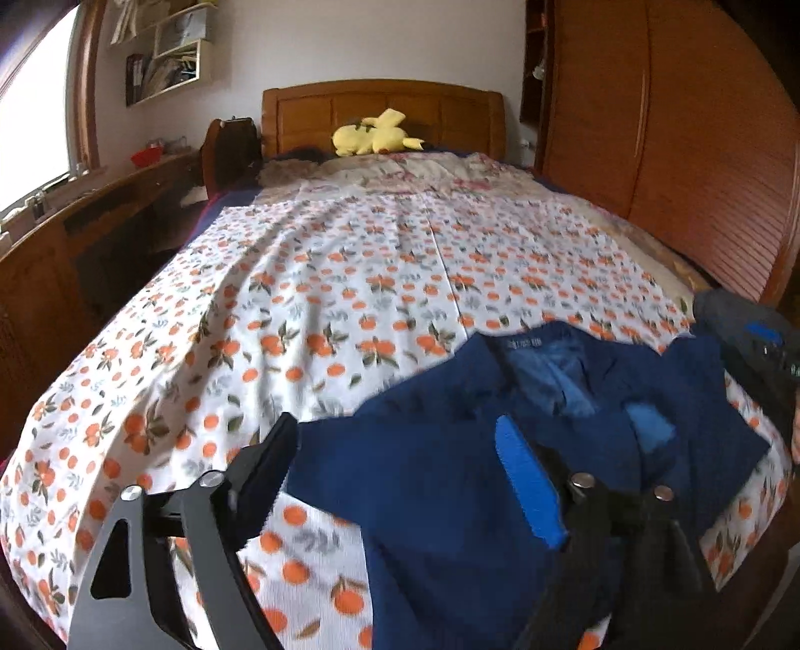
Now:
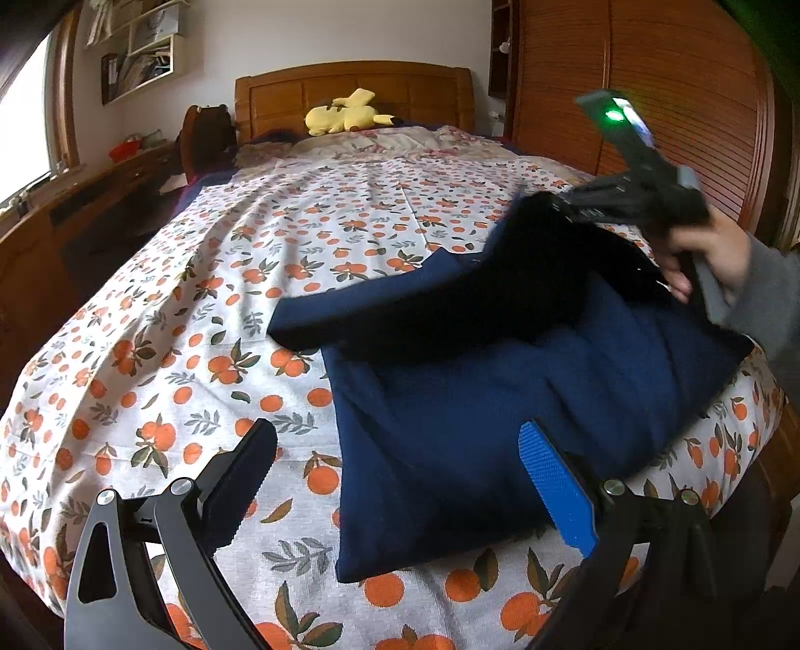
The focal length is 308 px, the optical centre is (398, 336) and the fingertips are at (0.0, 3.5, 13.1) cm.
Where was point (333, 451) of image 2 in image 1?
[359, 575]
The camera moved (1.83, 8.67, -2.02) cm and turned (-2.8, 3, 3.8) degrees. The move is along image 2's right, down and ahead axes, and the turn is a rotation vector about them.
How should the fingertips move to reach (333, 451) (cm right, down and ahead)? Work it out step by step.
In image 1: (359, 575)
Lens distortion: too large to triangulate
Depth by eye ≈ 19.9 cm
Right of the camera ≈ -4.5 cm
Down from the camera ≈ 7.9 cm
Offset = (right, down, depth) − fingertips = (-4.5, 7.9, 19.9) − (0.0, 3.5, 13.1) = (-4.5, 4.4, 6.8) cm
Between the fingers? no
